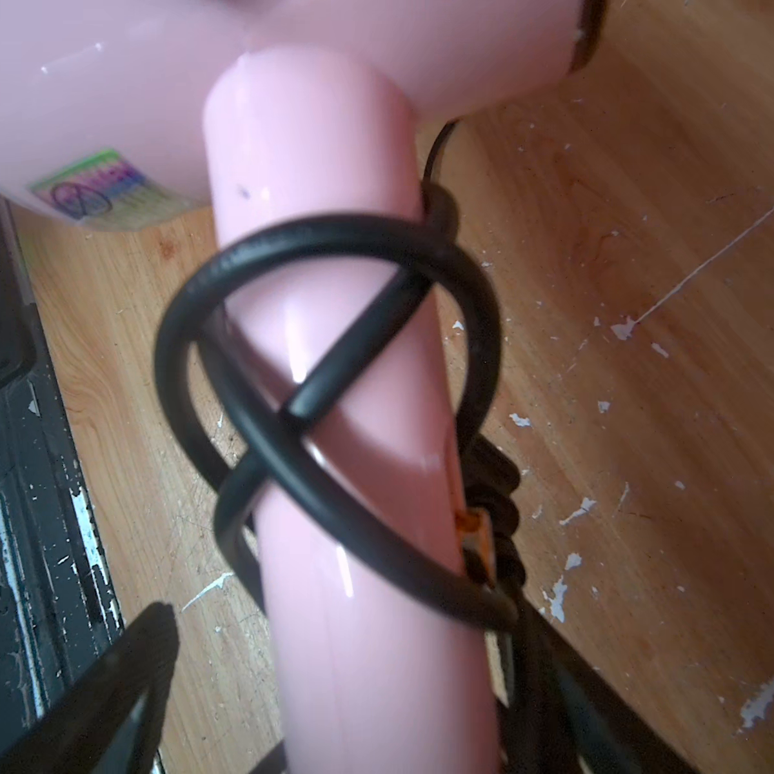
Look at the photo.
gripper approach offset of the pink hair dryer (mm): 20
the pink hair dryer lateral displacement relative to the gripper (mm; count right as positive): -37
